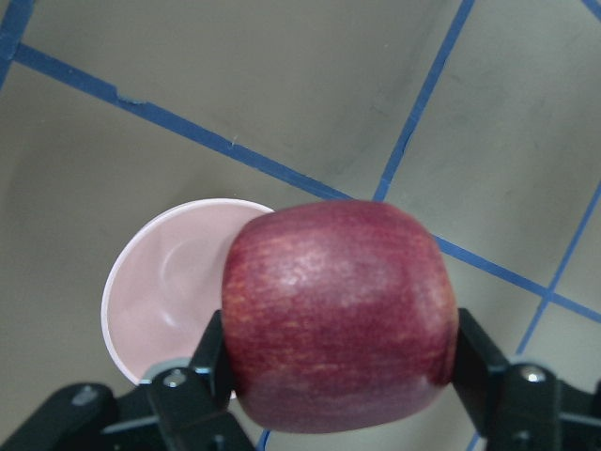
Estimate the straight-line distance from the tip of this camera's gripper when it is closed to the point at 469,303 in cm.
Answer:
27.5

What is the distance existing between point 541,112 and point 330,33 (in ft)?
0.675

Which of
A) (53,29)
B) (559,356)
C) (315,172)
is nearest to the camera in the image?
(53,29)

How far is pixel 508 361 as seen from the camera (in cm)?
11.5

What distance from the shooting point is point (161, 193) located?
0.267 meters

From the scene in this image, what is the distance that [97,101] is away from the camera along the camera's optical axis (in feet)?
0.792

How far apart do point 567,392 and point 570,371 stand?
473 mm

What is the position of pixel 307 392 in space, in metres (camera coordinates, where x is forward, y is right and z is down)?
(0.122, 0.000, 0.047)

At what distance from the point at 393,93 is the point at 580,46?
0.188 meters

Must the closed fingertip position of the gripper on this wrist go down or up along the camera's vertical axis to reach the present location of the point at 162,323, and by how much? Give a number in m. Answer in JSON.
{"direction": "down", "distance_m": 0.027}

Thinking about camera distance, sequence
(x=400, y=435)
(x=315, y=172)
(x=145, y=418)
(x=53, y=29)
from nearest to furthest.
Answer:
(x=145, y=418) → (x=53, y=29) → (x=315, y=172) → (x=400, y=435)

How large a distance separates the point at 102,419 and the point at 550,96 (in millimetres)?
401

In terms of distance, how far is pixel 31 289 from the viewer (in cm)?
25.3

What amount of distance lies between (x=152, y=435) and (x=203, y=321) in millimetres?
219

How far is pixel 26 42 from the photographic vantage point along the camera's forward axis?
0.728 ft

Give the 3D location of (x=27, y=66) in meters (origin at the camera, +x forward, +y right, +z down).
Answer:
(0.225, -0.144, -0.081)

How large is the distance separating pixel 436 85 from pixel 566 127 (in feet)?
0.492

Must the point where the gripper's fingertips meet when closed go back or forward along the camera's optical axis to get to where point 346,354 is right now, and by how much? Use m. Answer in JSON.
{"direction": "back", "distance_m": 0.039}

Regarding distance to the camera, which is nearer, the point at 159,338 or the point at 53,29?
the point at 53,29

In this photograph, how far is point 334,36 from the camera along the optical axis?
0.933 ft

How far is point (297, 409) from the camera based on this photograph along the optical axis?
125 mm

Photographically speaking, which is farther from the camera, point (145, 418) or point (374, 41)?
point (374, 41)

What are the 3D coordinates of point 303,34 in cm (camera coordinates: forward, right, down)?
(27.6, -0.3, -11.9)

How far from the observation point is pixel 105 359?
0.281 metres

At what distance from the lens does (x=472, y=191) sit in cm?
36.4

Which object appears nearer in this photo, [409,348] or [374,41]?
[409,348]

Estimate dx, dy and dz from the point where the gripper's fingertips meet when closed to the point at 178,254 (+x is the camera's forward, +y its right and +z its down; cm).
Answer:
(12.2, -9.4, -1.9)
